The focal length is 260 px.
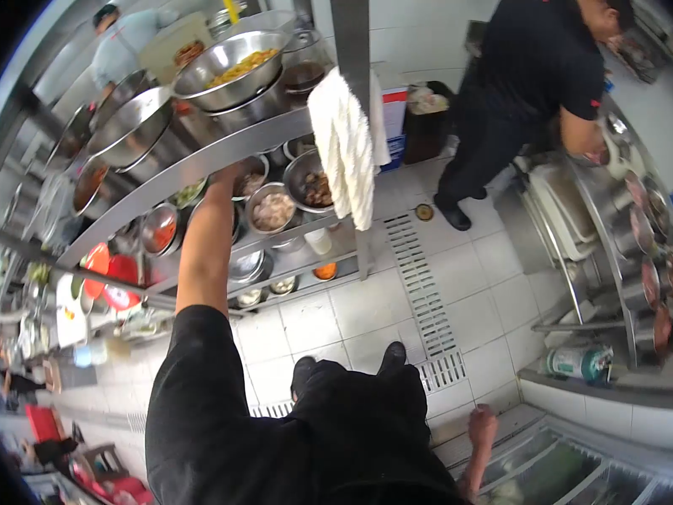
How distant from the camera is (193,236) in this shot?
33.8cm

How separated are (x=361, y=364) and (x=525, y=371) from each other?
0.98 metres

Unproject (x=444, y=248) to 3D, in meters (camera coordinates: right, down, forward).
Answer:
(0.631, -0.028, 1.430)

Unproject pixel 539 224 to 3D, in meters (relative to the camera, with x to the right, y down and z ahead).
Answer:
(1.019, -0.150, 1.014)

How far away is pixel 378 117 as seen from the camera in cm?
34.9

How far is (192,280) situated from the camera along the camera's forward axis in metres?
0.29

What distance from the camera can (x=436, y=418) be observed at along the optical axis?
1187 mm

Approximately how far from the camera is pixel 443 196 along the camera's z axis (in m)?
1.39

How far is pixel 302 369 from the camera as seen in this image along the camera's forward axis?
1308mm

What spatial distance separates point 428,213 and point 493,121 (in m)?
0.91

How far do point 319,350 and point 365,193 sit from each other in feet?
3.76

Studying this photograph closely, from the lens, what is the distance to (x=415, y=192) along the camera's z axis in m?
1.57

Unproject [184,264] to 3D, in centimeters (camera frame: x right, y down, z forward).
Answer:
(-20.6, 1.4, 31.0)

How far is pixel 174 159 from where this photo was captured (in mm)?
311

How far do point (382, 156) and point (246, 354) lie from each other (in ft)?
4.51

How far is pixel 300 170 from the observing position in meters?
0.59

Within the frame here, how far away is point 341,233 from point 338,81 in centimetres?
71.9
